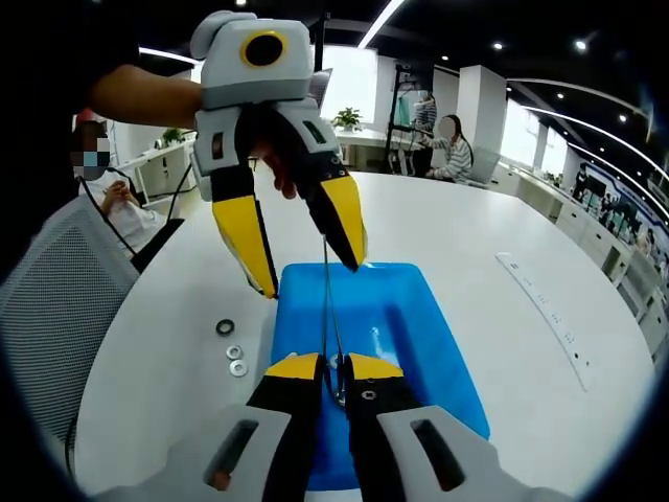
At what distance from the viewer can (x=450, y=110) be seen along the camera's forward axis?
127.49 inches

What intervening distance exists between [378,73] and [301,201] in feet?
14.127

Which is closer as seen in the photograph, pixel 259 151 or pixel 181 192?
pixel 259 151

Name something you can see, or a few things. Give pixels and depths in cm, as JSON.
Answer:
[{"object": "tweezers", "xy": [326, 303], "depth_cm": 20.3}]

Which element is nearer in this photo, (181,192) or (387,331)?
(387,331)

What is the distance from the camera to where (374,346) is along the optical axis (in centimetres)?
18.0

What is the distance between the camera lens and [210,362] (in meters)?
0.153

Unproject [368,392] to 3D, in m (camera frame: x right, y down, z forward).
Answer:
(0.012, 0.052, 0.072)

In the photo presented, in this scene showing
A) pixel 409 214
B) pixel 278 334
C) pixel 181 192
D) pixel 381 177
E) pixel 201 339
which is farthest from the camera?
pixel 181 192

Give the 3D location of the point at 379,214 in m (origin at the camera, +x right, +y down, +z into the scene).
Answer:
(0.083, -0.077, 0.410)

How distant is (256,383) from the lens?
0.145 metres

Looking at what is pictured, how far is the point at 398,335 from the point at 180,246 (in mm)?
333

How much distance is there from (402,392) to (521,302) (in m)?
0.285

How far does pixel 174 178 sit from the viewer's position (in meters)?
2.565

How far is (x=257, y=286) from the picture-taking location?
9.1 cm

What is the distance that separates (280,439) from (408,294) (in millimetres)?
176

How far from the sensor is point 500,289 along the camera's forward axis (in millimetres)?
249

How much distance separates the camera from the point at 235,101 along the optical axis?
0.356 feet
